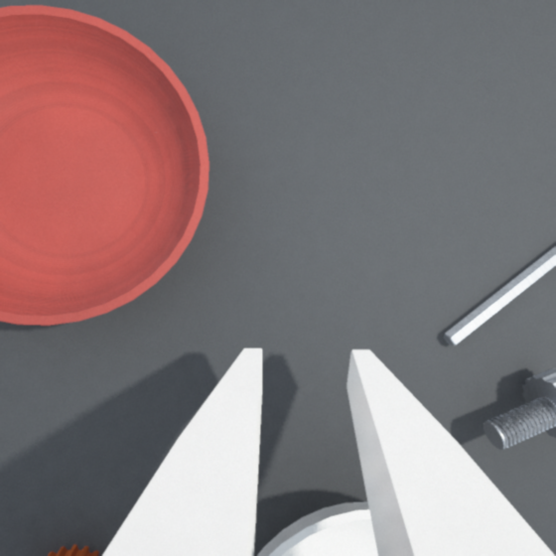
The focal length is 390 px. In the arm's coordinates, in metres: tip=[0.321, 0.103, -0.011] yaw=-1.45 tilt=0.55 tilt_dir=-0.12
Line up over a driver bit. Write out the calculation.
Driver bit: pixel (500, 299)
Spot straight below the gripper: (289, 353)
Error right in the image ≈ 0.093 m
Error up in the image ≈ 0.024 m
Image right, in the arm's axes = (cos(yaw), sin(yaw)) = (cos(-1.45), sin(-1.45)) = (0.121, -0.993)
Image up, in the arm's axes = (-sin(yaw), cos(yaw)) = (0.993, 0.121)
Move = error right × image right + error up × image up = 0.093 × (0.121, -0.993) + 0.024 × (0.993, 0.121) = (0.035, -0.089) m
Target = tip + move = (0.321, 0.103) + (0.035, -0.089) = (0.356, 0.014) m
Distance to move = √(0.035² + (-0.089)²) = 0.096 m
Lined up before the move (within 0.02 m)? 0.096 ≥ 0.02, so no
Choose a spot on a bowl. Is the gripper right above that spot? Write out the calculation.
Bowl: pixel (89, 166)
Spot straight below the gripper: (289, 353)
Error right in the image ≈ -0.079 m
Error up in the image ≈ 0.073 m
Image right, in the arm's axes = (cos(yaw), sin(yaw)) = (cos(-1.45), sin(-1.45)) = (0.121, -0.993)
Image up, in the arm's axes = (-sin(yaw), cos(yaw)) = (0.993, 0.121)
Move = error right × image right + error up × image up = -0.079 × (0.121, -0.993) + 0.073 × (0.993, 0.121) = (0.063, 0.087) m
Target = tip + move = (0.321, 0.103) + (0.063, 0.087) = (0.384, 0.190) m
Distance to move = √(0.063² + 0.087²) = 0.107 m
Lined up (within 0.02 m)? 0.107 ≥ 0.02, so no
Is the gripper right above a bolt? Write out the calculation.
Bolt: pixel (527, 414)
Spot straight below the gripper: (289, 353)
Error right in the image ≈ 0.095 m
Error up in the image ≈ -0.023 m
Image right, in the arm's axes = (cos(yaw), sin(yaw)) = (cos(-1.45), sin(-1.45)) = (0.121, -0.993)
Image up, in the arm's axes = (-sin(yaw), cos(yaw)) = (0.993, 0.121)
Move = error right × image right + error up × image up = 0.095 × (0.121, -0.993) + (-0.023) × (0.993, 0.121) = (-0.011, -0.097) m
Target = tip + move = (0.321, 0.103) + (-0.011, -0.097) = (0.310, 0.006) m
Distance to move = √((-0.011)² + (-0.097)²) = 0.098 m
Lined up (within 0.02 m)? 0.098 ≥ 0.02, so no
